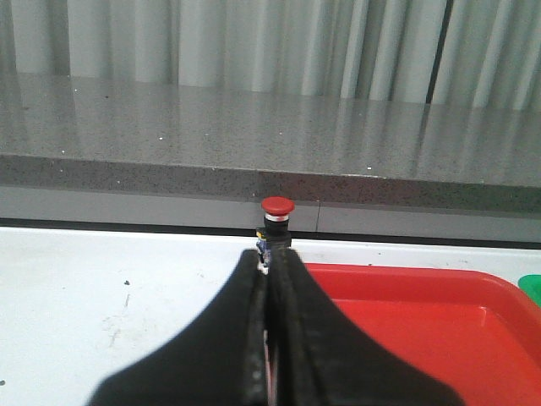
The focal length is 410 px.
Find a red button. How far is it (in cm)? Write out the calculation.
Location: (276, 205)
Edges: (261, 205), (294, 205)
Size in pixels = 294 - 261 = 33 px
Physical size: about 3.7 cm
Distance = focal length * physical size / size in pixels = 410 * 3.7 / 33 = 46.0 cm
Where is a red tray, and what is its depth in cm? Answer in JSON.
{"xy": [465, 326], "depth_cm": 41.0}
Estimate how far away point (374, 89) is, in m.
1.15
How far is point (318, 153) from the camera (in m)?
0.61
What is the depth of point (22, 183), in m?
0.52
